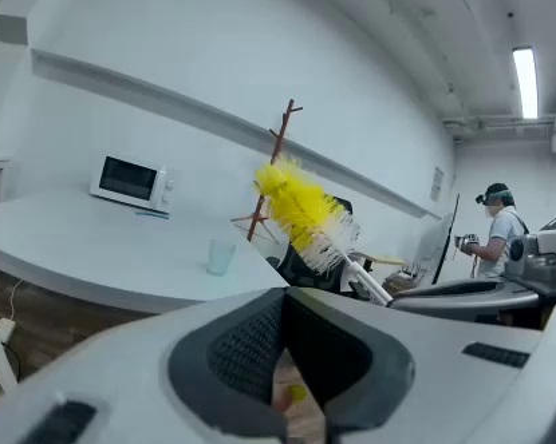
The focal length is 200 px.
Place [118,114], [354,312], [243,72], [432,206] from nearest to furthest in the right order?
[354,312], [118,114], [243,72], [432,206]

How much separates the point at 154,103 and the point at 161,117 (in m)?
0.106

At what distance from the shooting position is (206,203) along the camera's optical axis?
144.4cm

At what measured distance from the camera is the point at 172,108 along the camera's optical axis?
3.800 ft

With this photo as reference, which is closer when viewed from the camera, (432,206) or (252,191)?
(252,191)

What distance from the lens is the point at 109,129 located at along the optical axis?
1.005 meters

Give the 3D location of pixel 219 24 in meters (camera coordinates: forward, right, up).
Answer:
(1.003, -0.435, 1.384)

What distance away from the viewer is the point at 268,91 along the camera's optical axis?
4.282 ft

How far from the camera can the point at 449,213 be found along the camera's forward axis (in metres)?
3.099

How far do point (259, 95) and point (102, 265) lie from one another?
1.385 metres

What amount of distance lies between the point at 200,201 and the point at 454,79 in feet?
11.118

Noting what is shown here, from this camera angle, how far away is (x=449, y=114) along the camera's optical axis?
237.2cm

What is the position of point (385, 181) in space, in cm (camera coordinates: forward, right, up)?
(208.5, 121.1, 43.6)

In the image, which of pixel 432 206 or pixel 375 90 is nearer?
pixel 375 90

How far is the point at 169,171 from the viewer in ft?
3.045

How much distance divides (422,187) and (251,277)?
9.724 feet

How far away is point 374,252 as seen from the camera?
2.457 meters

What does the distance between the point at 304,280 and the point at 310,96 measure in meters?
1.469

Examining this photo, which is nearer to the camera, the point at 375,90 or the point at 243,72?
the point at 243,72

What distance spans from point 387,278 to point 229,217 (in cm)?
258.7

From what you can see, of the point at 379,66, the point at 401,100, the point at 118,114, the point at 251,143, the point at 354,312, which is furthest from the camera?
the point at 401,100

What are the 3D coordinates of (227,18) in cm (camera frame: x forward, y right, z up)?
(100.5, -38.6, 146.4)

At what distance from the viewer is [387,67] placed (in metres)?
1.774
